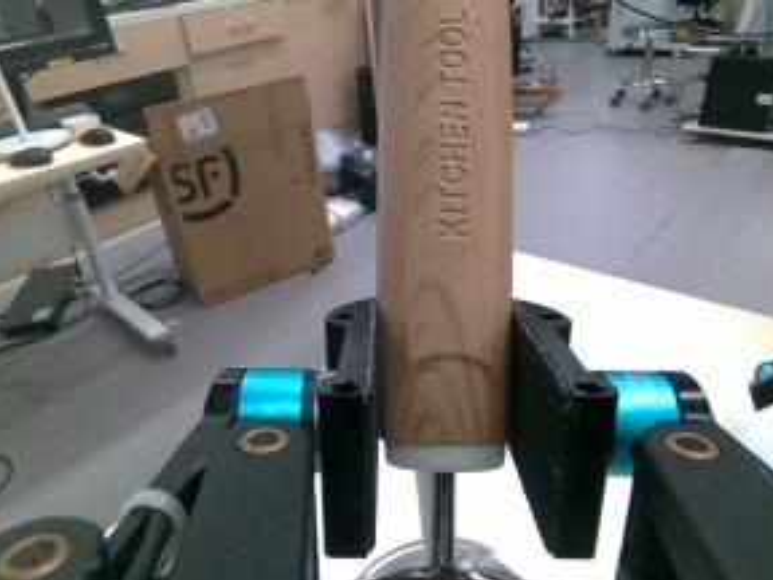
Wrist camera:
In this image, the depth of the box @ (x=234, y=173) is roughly 6.0 ft.
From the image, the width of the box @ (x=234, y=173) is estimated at 1.7 ft.
